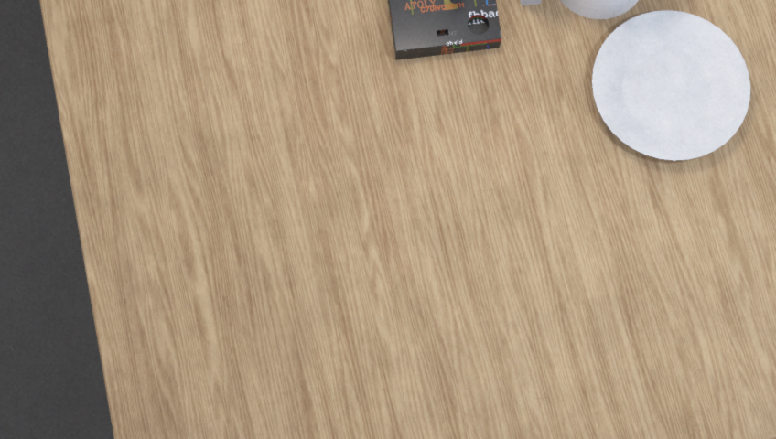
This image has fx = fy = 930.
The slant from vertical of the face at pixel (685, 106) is 90°.
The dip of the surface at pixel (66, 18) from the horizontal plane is 0°.
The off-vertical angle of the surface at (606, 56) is 61°.
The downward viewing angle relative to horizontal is 79°.
